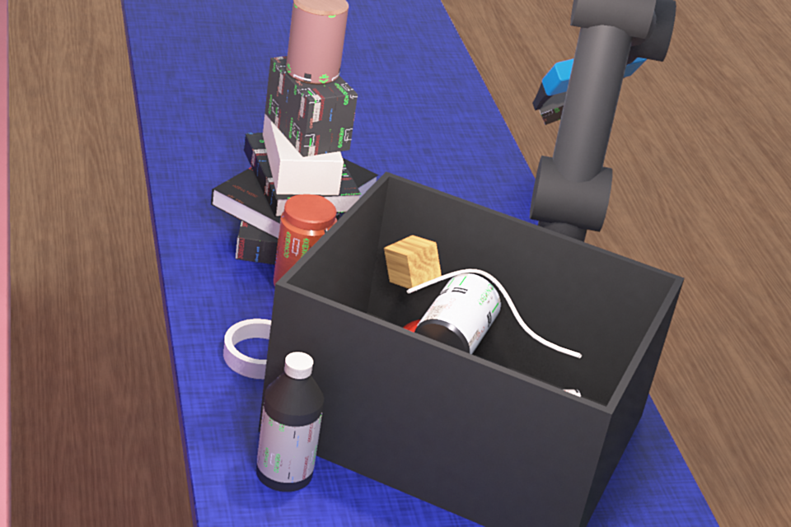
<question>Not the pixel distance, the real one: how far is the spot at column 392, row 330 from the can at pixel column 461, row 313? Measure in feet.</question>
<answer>approximately 0.6 ft</answer>
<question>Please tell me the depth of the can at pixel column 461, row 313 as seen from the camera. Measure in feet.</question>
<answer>approximately 5.8 ft</answer>
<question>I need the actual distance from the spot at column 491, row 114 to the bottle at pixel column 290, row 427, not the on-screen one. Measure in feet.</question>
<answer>approximately 3.4 ft</answer>
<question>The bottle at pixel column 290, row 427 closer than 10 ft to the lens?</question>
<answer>yes</answer>
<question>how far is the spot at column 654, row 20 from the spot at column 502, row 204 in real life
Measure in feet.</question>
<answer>approximately 1.3 ft</answer>
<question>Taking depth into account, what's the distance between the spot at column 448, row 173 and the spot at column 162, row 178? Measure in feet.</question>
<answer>approximately 1.5 ft</answer>
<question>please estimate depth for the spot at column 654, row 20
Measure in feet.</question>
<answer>approximately 6.6 ft</answer>
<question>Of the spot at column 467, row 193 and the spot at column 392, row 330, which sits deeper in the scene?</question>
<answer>the spot at column 467, row 193</answer>
